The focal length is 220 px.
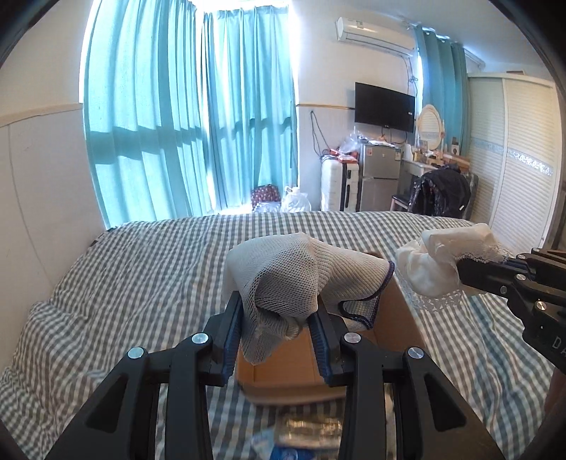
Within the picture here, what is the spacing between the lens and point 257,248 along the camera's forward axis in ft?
0.352

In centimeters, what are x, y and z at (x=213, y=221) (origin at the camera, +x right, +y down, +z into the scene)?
(-17.8, -6.2, 62.0)

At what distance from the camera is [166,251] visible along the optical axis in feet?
1.734

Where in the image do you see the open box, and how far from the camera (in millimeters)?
(396, 326), 256 millimeters

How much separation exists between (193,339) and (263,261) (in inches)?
1.75

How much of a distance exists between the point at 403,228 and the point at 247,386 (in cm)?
55.5

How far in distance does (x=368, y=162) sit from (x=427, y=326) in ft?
5.679

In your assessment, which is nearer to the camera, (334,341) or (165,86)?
(334,341)

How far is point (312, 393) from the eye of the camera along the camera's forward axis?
19.4 cm

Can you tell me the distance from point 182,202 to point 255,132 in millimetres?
1151

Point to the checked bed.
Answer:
(142, 269)

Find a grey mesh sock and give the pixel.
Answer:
(283, 283)

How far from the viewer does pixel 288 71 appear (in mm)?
1694

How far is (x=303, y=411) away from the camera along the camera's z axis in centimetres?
22.8

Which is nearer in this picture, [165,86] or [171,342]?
[171,342]

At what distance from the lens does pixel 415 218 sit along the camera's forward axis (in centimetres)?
59.1

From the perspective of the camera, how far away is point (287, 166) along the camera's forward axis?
222.3 cm

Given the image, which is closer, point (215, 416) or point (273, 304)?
point (273, 304)

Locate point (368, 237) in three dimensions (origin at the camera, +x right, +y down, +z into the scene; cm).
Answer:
(24.1, -1.4, 52.5)

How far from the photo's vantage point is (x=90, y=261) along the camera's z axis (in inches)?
18.09
